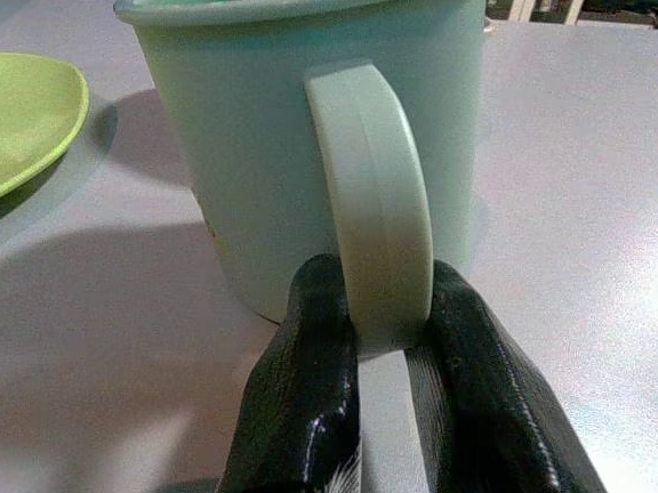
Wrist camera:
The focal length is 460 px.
Does the spot at x=62, y=182 appear closer to the camera than the spot at x=153, y=477 in this picture? True or false?
false

Give me the depth of the spot at x=78, y=170.
224mm

How much more distant from the viewpoint is the spot at x=144, y=341 than the spot at x=369, y=136?
72mm

How much distance separates the camera from the spot at x=443, y=355?
65mm

Compute the depth of the spot at x=383, y=154 in camera coordinates.
65mm

